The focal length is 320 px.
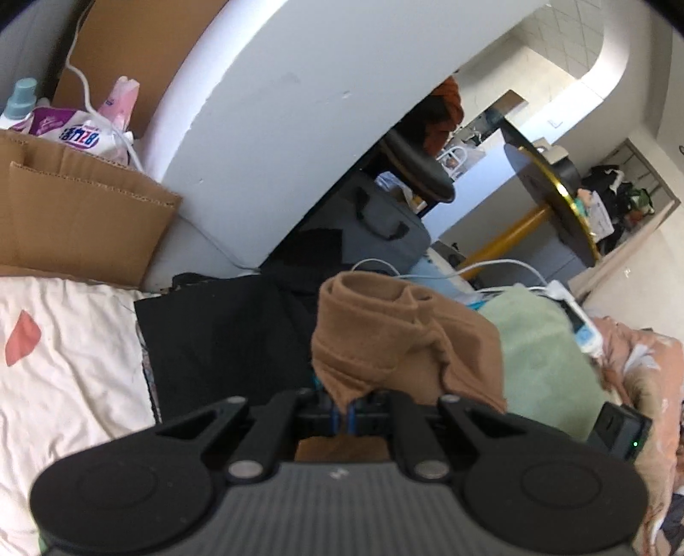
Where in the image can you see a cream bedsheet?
(64, 377)

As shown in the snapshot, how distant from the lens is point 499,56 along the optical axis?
7.195 ft

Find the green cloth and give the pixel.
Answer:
(543, 359)

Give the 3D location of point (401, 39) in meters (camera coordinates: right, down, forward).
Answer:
(0.069, -0.284, 0.258)

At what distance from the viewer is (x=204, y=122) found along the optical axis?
28.6 cm

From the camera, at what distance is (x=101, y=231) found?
29.8cm

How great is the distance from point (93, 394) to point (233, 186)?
315 millimetres

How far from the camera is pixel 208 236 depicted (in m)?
0.434

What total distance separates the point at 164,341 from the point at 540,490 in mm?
376

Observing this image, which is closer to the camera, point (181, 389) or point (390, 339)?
point (390, 339)

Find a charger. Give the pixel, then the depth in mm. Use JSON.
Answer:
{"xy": [586, 329], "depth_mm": 421}

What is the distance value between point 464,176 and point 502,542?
2020mm

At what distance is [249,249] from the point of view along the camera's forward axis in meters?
0.497

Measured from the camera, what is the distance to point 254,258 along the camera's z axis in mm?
521

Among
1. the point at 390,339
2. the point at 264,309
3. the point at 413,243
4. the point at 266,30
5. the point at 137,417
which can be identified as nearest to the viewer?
the point at 390,339

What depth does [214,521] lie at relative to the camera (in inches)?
1.68

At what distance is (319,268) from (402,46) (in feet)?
1.627

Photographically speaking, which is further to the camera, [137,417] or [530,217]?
[530,217]

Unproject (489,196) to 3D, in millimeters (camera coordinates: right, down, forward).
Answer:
(884, -596, 1650)

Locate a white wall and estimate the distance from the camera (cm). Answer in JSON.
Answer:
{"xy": [265, 120], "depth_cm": 31.4}

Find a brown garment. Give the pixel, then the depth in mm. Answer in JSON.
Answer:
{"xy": [385, 338], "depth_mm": 110}

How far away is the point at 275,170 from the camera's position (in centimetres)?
38.5

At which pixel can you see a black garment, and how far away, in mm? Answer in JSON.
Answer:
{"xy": [222, 338], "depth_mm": 389}
